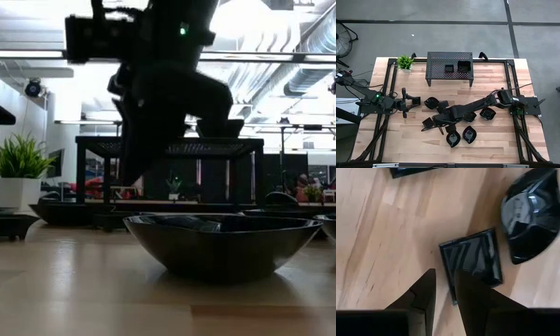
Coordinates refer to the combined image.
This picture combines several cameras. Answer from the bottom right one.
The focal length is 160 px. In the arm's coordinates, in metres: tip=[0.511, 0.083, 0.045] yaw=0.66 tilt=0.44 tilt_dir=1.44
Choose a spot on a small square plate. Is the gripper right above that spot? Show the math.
Small square plate: at (473, 257)
Spot straight below the gripper: (427, 264)
Offset right in the picture ~ 0.047 m
Offset up in the picture ~ 0.005 m
Picture right, in the arm's axes = (cos(yaw), sin(yaw)) = (cos(0.66), sin(0.66)) = (0.790, 0.613)
Picture up, in the arm's axes = (-sin(yaw), cos(yaw)) = (-0.613, 0.790)
Move = offset right * picture right + offset up * picture up = 0.047 * (0.790, 0.613) + 0.005 * (-0.613, 0.790) = (0.034, 0.033) m
Target = tip + move = (0.511, 0.083) + (0.034, 0.033) = (0.545, 0.116) m
Length of the move = sqrt(0.034**2 + 0.033**2) = 0.047 m
Lined up (within 0.02 m)? 0.047 >= 0.02, so no
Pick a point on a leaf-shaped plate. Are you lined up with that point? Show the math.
Leaf-shaped plate: at (532, 212)
Spot straight below the gripper: (427, 264)
Offset right in the picture ~ 0.107 m
Offset up in the picture ~ 0.052 m
Picture right, in the arm's axes = (cos(yaw), sin(yaw)) = (cos(0.66), sin(0.66)) = (0.790, 0.613)
Picture up, in the arm's axes = (-sin(yaw), cos(yaw)) = (-0.613, 0.790)
Move = offset right * picture right + offset up * picture up = 0.107 * (0.790, 0.613) + 0.052 * (-0.613, 0.790) = (0.053, 0.107) m
Target = tip + move = (0.511, 0.083) + (0.053, 0.107) = (0.564, 0.190) m
Length of the move = sqrt(0.053**2 + 0.107**2) = 0.119 m
Lined up (within 0.02 m)? 0.119 >= 0.02, so no
